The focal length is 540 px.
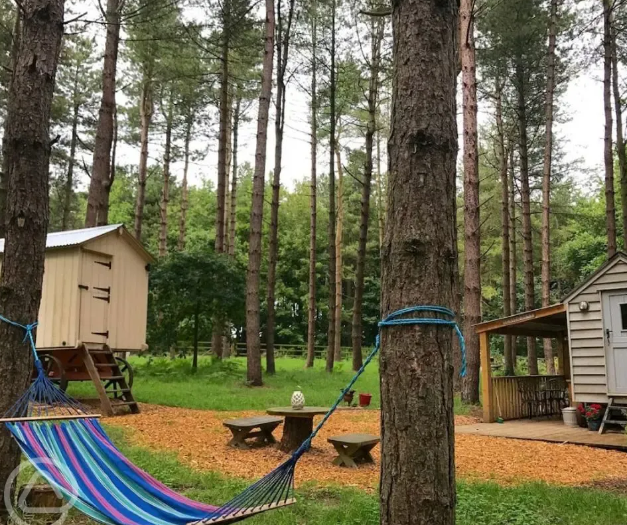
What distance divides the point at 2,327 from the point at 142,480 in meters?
1.38

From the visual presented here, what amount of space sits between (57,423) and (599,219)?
16.3m

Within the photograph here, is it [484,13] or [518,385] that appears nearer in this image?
[518,385]

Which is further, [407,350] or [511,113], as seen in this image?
[511,113]

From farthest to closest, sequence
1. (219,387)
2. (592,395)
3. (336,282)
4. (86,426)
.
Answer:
(336,282)
(219,387)
(592,395)
(86,426)

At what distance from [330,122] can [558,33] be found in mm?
7099

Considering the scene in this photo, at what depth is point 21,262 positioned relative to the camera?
3613mm

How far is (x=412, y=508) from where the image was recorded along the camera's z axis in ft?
5.85

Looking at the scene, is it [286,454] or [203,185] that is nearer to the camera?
[286,454]

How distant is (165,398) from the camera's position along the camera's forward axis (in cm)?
1014

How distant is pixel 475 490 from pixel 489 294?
22.5 metres

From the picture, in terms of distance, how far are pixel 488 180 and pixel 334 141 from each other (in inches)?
467

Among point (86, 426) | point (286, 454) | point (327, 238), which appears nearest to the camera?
point (86, 426)

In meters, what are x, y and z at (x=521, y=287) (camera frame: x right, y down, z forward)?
(10.42, 1.26, 27.04)

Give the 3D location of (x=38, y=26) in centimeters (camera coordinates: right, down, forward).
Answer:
(-189, -162, 379)

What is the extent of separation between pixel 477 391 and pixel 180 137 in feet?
49.2

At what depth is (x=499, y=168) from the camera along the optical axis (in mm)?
15605

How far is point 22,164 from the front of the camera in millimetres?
3663

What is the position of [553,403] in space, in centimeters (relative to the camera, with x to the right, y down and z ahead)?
(482, 284, 1084)

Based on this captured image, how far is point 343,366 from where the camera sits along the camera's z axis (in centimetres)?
1885

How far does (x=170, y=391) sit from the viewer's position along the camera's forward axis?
36.3 ft

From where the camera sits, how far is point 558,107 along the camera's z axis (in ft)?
55.0

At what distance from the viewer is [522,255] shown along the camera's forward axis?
2793 cm
